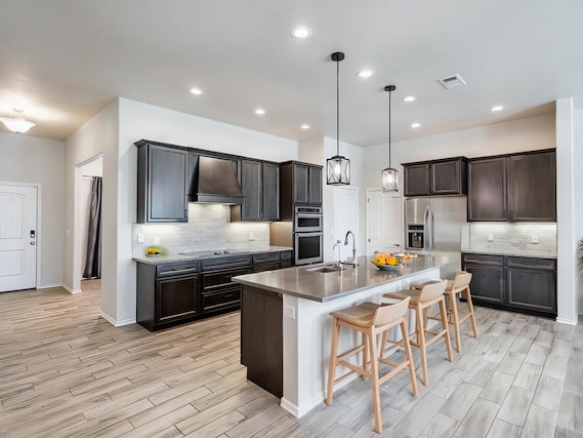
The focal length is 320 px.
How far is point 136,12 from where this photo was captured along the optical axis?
8.28 ft

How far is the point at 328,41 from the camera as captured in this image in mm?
2913

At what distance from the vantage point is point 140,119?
4503 mm

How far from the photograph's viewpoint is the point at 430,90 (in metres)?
4.06

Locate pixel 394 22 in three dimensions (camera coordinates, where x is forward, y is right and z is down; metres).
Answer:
(2.63, 0.84, -1.60)

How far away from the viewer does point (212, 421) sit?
2297 millimetres

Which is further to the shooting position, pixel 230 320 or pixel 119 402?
pixel 230 320

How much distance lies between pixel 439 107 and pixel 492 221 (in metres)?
2.08

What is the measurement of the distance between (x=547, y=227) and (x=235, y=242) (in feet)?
16.4

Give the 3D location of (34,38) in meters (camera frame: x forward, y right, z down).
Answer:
(2.89, -2.29, -1.61)

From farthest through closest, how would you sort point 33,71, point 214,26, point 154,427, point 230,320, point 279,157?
point 279,157
point 230,320
point 33,71
point 214,26
point 154,427

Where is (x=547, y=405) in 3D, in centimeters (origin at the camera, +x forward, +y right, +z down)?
(245, 195, 142)

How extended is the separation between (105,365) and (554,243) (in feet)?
20.4

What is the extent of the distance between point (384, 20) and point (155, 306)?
12.8 ft

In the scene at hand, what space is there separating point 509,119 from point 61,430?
668cm

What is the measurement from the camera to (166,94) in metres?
4.20

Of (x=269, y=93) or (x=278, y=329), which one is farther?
(x=269, y=93)

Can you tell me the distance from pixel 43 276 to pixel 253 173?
5009 millimetres

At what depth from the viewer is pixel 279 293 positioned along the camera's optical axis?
2.53 metres

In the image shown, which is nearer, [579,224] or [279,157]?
[579,224]

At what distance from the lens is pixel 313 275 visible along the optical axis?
302cm

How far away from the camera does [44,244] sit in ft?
21.9

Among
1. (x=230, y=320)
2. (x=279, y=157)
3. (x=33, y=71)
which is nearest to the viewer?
(x=33, y=71)
